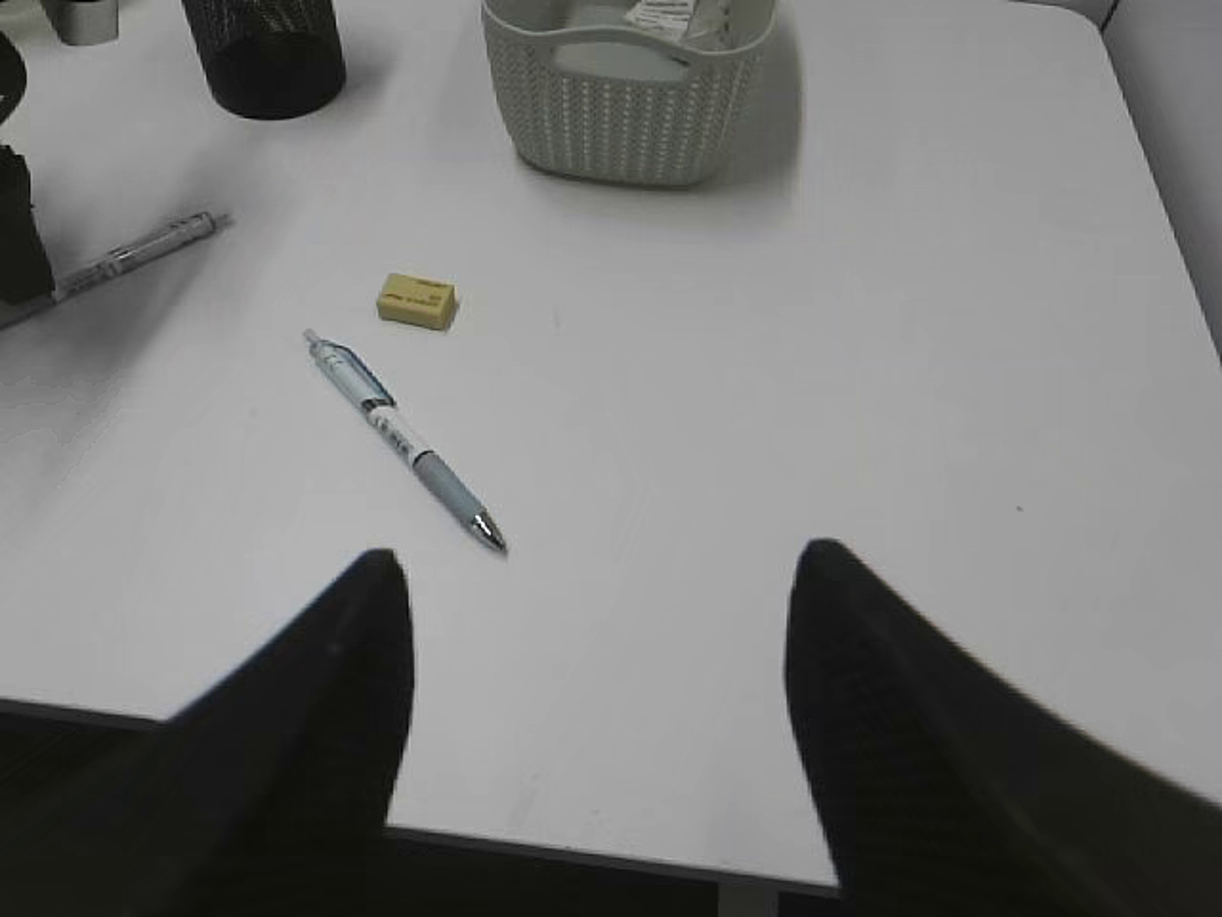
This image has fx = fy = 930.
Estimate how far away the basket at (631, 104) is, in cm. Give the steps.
Actual size ≈ 13.3 cm
Edges: (495, 95), (755, 95)
Size in pixels = 755 - 495 = 260 px
Distance from the camera = focal length * actual size / size in pixels = 930 * 13.3 / 260 = 47.6 cm
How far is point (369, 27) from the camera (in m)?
0.588
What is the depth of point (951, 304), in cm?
46.8
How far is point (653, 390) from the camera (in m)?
0.427
